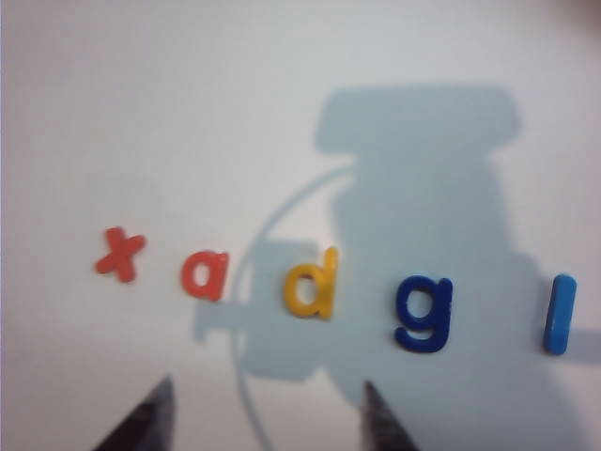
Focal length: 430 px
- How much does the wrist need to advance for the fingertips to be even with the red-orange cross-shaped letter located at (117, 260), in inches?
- About 4.3 in.
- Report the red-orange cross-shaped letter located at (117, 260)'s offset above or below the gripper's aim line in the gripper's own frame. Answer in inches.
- Down: 1.8 in.
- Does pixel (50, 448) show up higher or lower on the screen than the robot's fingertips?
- Lower.
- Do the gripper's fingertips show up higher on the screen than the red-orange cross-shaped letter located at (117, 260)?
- No.
